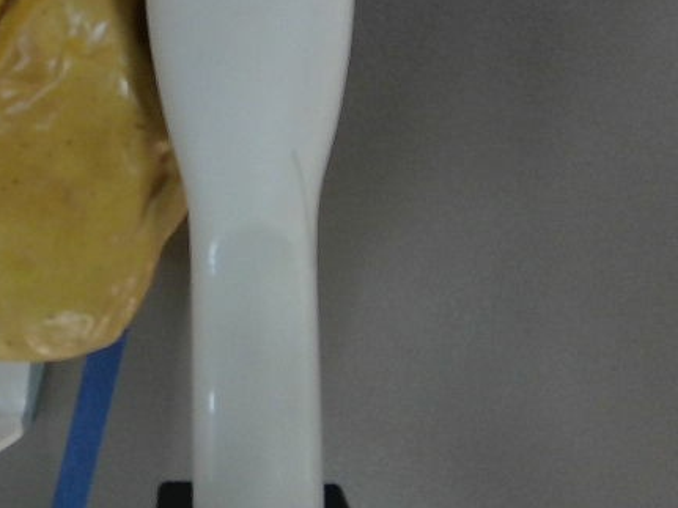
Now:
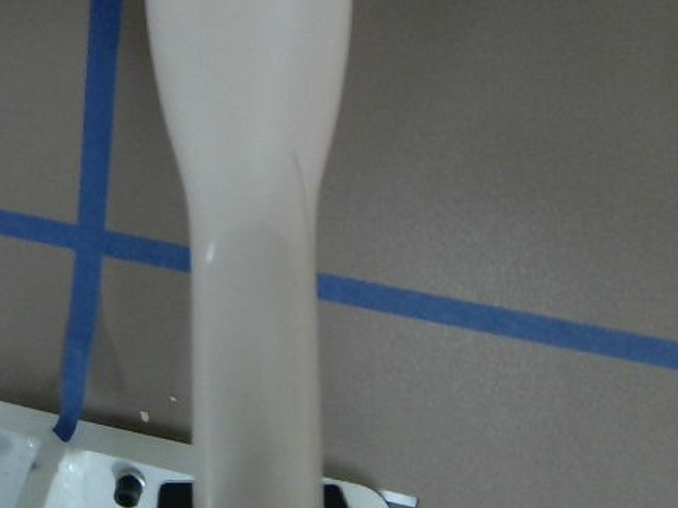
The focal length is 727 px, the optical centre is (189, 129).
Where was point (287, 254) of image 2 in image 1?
moved
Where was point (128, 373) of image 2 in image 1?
out of view
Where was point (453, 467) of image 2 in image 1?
out of view
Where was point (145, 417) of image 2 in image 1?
out of view
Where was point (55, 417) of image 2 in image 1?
out of view
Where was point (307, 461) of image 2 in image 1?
moved
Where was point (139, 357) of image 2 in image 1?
out of view
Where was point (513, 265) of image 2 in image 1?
out of view
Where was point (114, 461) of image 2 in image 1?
out of view
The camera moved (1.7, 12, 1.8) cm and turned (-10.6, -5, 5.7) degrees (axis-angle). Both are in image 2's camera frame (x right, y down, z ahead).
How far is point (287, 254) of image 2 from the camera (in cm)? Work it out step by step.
In image 1: it moved, so can't triangulate
Depth ≈ 12.2 cm
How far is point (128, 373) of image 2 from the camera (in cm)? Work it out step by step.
In image 1: out of view, so can't triangulate
Depth ≈ 27.1 cm
